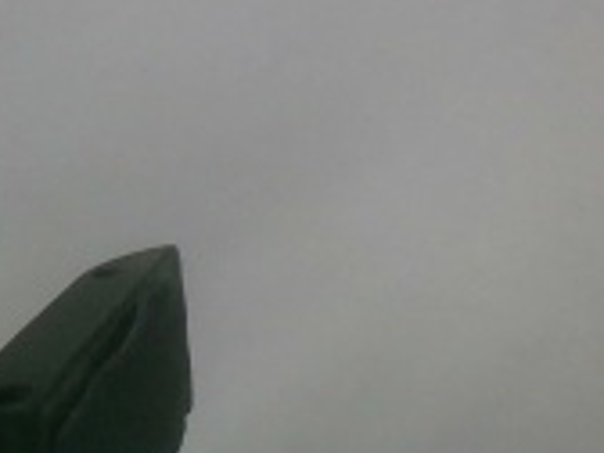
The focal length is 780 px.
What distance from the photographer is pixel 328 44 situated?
0.228 meters

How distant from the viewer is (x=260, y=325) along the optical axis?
0.197 meters

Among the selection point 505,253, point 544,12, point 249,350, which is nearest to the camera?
point 249,350

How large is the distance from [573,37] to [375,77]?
2.77 inches

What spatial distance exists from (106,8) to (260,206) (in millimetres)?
69

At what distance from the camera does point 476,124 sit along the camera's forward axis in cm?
22.7

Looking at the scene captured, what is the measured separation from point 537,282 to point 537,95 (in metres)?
0.060

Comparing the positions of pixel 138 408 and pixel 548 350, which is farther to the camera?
pixel 548 350

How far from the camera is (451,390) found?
0.653 ft

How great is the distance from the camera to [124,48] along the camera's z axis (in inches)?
8.52

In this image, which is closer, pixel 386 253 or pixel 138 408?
pixel 138 408

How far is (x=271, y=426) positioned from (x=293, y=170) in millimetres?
67

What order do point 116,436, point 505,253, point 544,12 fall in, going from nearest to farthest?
point 116,436, point 505,253, point 544,12

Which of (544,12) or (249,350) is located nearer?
(249,350)

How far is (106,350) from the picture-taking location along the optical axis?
0.079 m

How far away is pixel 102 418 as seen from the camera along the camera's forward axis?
3.01 inches

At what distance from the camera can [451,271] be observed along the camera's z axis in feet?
0.690

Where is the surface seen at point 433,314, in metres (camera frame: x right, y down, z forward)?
(0.035, 0.024, 0.205)

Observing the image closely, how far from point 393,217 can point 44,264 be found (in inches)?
3.50

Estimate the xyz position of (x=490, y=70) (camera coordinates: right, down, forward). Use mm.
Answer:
(58, -48, 234)

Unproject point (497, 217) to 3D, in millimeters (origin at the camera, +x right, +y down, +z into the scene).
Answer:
(56, -3, 218)

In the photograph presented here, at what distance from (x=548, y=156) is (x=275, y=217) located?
0.085 meters

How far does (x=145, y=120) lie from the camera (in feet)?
0.690
